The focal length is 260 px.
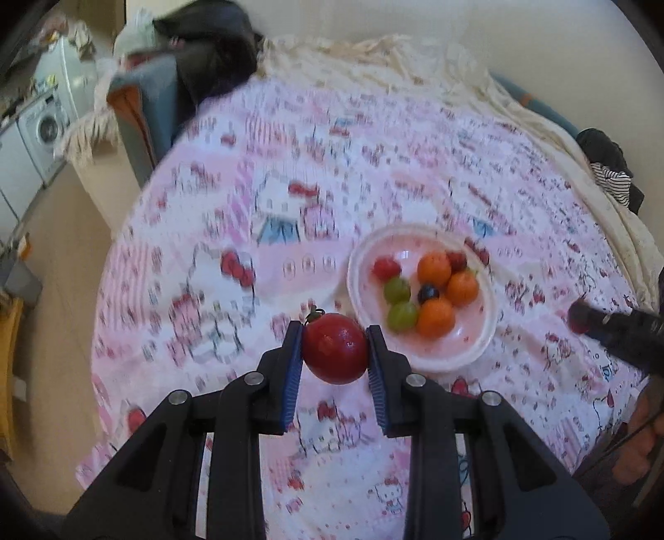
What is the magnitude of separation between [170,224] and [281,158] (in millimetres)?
209

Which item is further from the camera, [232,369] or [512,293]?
[512,293]

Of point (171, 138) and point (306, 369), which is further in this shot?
point (171, 138)

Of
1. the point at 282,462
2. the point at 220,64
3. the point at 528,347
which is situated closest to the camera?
the point at 282,462

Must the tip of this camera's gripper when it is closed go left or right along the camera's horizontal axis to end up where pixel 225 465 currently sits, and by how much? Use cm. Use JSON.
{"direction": "left", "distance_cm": 2.5}

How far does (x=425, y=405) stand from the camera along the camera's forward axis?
64mm

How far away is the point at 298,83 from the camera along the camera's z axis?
27.51 inches

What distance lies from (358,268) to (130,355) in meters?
0.271

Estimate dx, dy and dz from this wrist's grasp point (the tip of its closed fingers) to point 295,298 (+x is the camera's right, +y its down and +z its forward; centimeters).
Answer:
(-4.0, -0.1, 13.9)

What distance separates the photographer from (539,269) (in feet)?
1.065

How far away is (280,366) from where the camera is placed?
8.5 cm

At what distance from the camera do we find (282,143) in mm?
407

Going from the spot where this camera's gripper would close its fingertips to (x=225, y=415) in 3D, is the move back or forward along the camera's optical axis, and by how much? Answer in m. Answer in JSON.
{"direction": "back", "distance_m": 0.072}

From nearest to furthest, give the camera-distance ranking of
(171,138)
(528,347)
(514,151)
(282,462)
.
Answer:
(282,462) → (528,347) → (171,138) → (514,151)

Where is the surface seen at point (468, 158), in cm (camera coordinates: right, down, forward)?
(31.0, -25.0, 49.3)

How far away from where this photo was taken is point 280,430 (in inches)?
2.53

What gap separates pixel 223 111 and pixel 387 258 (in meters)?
0.380

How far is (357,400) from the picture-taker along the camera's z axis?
216mm

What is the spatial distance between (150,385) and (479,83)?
1599 mm

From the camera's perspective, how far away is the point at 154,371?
180 millimetres

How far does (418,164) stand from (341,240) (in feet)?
0.894

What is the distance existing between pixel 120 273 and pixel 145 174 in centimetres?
24.4

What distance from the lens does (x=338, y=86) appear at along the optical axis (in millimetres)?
726

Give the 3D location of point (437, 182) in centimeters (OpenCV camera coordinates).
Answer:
(19.0, -15.3, 42.3)

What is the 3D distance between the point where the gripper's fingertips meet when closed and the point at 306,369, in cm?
10.4

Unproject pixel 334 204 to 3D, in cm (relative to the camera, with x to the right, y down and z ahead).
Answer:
(0.1, -8.5, 34.3)

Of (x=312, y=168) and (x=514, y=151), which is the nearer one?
(x=312, y=168)
